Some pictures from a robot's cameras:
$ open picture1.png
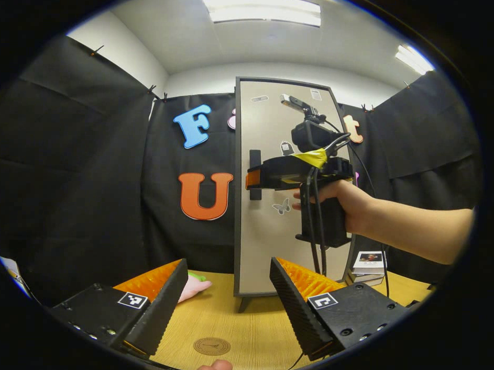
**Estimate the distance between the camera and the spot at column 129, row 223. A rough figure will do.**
28 inches.

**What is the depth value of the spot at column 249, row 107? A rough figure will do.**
19 inches.

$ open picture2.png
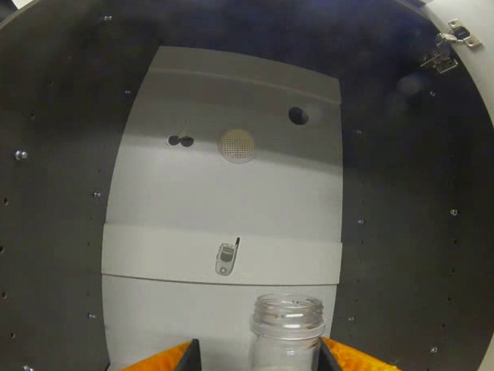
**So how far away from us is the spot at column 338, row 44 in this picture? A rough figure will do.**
13 inches.

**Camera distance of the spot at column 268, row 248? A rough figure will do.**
13 inches.

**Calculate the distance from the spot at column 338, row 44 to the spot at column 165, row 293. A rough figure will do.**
19 inches.

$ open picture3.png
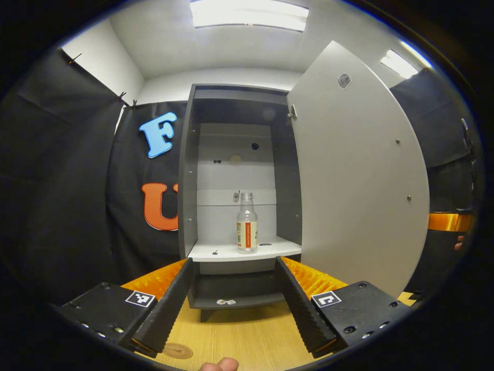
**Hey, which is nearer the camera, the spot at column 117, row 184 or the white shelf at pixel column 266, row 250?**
The white shelf at pixel column 266, row 250.

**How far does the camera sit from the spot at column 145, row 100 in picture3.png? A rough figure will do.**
52 inches.

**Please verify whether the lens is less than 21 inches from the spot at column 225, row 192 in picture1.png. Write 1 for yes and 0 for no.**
0

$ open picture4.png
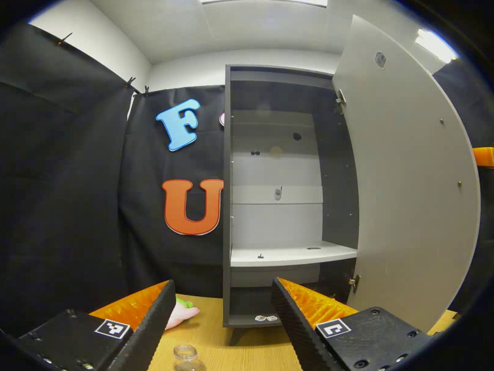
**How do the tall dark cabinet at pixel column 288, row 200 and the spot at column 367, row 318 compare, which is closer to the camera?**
The spot at column 367, row 318.

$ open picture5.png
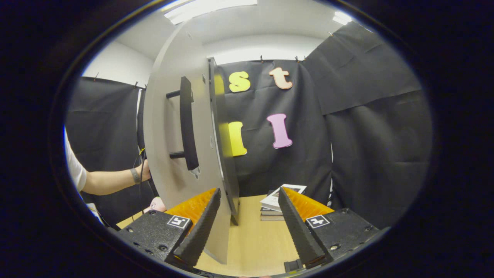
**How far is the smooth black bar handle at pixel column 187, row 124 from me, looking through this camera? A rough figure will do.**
6 inches.

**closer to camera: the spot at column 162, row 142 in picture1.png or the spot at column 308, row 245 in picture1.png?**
The spot at column 308, row 245 in picture1.png.

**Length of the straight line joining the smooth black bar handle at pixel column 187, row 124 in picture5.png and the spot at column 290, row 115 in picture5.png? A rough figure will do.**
33 inches.

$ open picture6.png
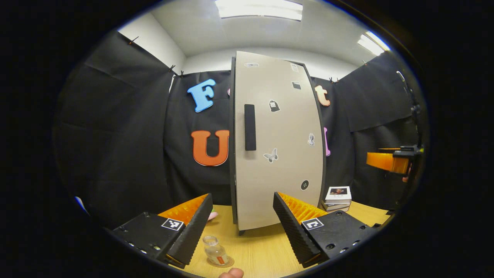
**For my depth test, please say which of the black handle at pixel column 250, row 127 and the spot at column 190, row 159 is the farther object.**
The spot at column 190, row 159.

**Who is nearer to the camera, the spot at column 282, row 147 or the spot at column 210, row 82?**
The spot at column 282, row 147.

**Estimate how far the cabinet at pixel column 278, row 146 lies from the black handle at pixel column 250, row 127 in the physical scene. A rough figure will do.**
4 inches.

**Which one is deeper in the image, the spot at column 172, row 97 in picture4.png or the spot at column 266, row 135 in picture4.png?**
The spot at column 172, row 97 in picture4.png.

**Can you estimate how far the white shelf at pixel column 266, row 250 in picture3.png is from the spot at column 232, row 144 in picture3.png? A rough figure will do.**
21 inches.

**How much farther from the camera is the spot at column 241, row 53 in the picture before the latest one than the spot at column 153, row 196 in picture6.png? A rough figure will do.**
16 inches.

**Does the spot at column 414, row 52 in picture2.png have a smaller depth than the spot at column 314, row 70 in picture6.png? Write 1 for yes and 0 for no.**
1

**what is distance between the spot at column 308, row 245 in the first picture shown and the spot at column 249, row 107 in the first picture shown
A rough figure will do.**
20 inches.

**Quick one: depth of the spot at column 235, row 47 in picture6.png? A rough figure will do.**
57 inches.

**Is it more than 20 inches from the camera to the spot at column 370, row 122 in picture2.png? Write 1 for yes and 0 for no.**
0

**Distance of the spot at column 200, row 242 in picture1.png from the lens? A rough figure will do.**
33 inches.

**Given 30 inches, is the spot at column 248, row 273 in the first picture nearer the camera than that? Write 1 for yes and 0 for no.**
1

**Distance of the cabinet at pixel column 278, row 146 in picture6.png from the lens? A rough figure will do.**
14 inches.

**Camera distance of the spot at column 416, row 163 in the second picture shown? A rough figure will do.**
9 inches.

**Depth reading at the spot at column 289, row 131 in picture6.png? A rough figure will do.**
15 inches.

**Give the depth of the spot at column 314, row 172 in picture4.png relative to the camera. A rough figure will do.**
29 inches.

